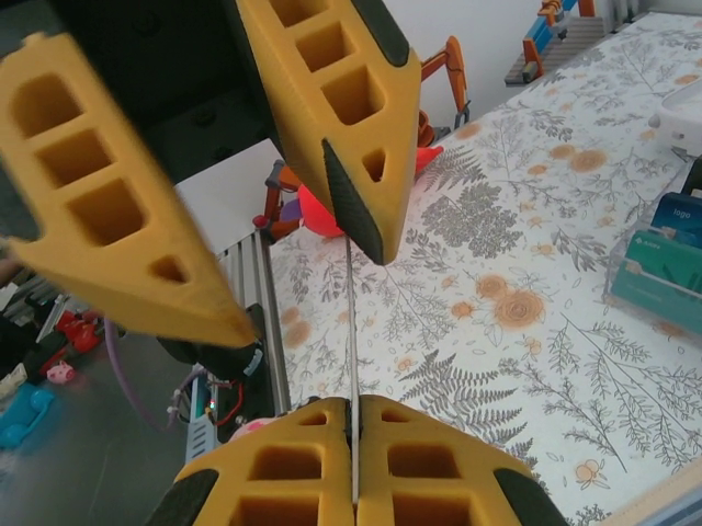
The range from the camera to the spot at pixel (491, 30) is 27.8 inches.
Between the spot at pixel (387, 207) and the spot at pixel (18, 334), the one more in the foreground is the spot at pixel (387, 207).
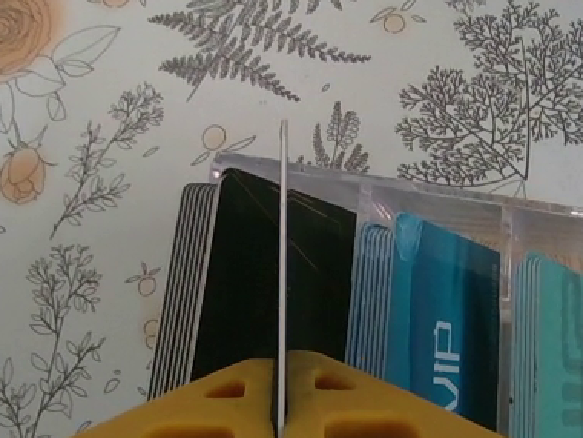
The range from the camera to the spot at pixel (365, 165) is 7.7 inches.
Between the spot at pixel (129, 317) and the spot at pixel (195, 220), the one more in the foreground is the spot at pixel (195, 220).
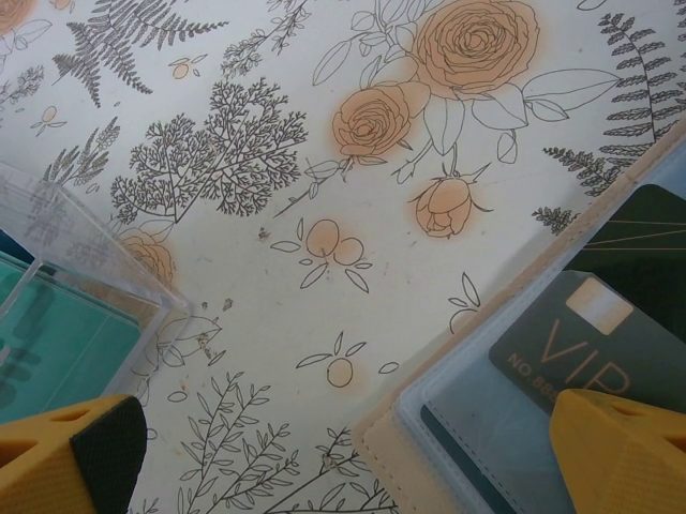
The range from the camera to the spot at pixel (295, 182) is 5.7 inches.
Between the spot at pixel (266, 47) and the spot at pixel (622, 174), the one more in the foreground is the spot at pixel (622, 174).
